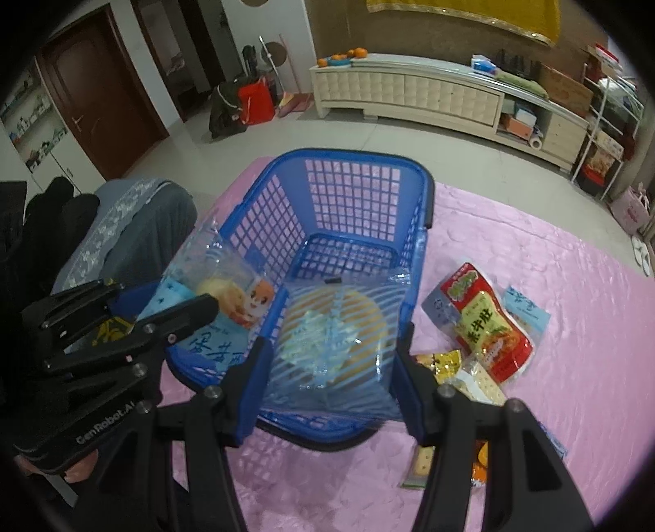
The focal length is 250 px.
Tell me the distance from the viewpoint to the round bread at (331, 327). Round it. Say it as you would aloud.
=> Ten centimetres.
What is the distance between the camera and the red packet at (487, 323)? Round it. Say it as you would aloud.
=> Twenty-two centimetres.
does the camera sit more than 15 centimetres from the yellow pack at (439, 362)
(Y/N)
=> Y.
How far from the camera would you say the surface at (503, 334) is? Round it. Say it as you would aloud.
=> Twenty-one centimetres.
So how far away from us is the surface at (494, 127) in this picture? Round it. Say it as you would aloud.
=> Ninety-nine centimetres.
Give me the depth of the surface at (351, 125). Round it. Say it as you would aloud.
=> One hundred thirty-one centimetres.
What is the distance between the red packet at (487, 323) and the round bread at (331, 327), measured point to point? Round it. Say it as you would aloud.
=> Twenty centimetres.
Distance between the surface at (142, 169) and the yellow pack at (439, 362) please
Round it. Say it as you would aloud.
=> Two hundred fifty-six centimetres.
